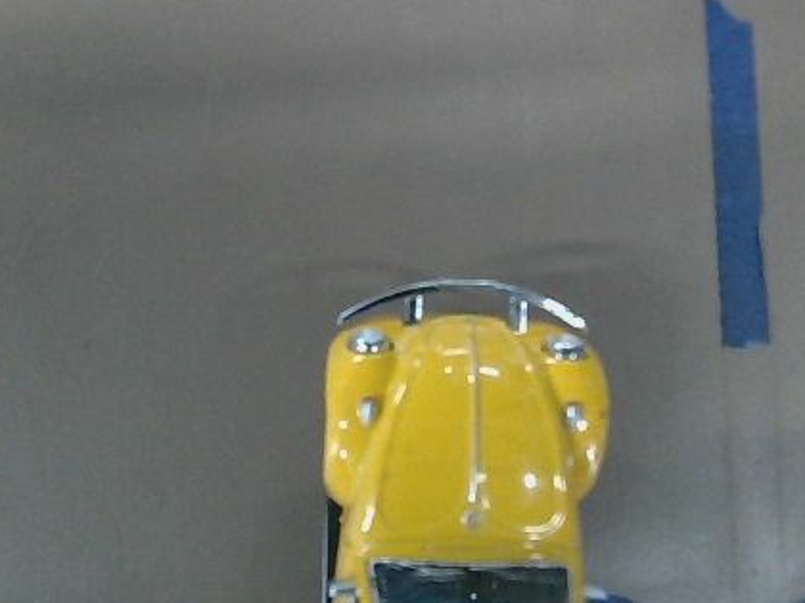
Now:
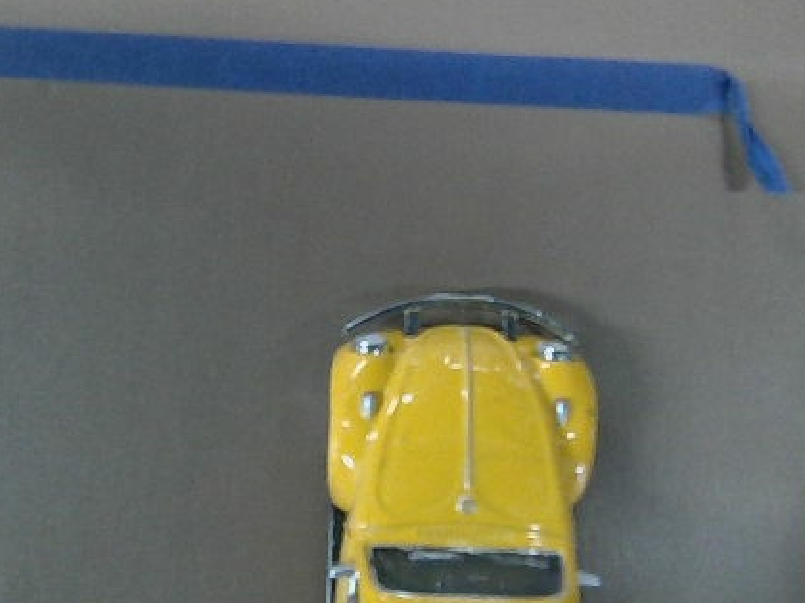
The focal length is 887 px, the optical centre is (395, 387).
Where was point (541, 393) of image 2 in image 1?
moved
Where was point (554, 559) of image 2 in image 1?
moved
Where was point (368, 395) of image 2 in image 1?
moved
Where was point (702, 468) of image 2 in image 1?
out of view
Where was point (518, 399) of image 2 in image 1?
moved
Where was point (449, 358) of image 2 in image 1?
moved
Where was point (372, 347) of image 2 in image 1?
moved
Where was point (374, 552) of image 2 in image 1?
moved
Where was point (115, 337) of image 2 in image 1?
out of view
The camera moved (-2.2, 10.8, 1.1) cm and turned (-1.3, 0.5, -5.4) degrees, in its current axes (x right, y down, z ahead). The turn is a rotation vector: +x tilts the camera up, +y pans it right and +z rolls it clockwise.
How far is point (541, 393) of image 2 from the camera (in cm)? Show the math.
Match in image 1: it moved, so can't triangulate
Estimated depth: about 15.4 cm
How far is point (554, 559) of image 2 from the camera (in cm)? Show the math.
Match in image 1: it moved, so can't triangulate
Estimated depth: about 14.1 cm
